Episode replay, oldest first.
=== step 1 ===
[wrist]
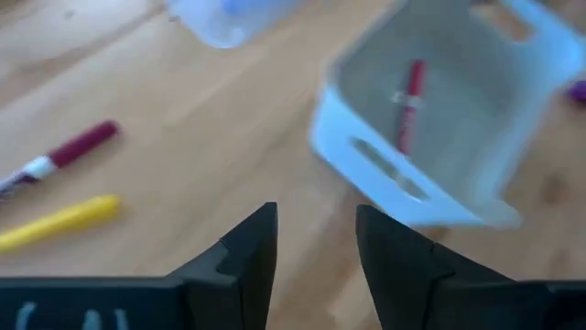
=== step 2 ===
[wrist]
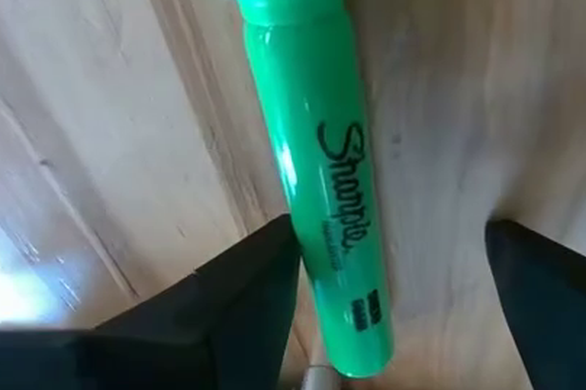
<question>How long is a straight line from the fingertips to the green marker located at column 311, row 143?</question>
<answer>Approx. 1.7 in</answer>
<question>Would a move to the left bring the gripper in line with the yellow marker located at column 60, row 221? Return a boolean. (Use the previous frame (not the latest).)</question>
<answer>True</answer>
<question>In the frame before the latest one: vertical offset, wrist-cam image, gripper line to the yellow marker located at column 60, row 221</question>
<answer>Down 1.6 in</answer>
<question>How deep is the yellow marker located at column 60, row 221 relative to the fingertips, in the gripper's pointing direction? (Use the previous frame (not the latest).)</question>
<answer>Approx. 2.6 in</answer>
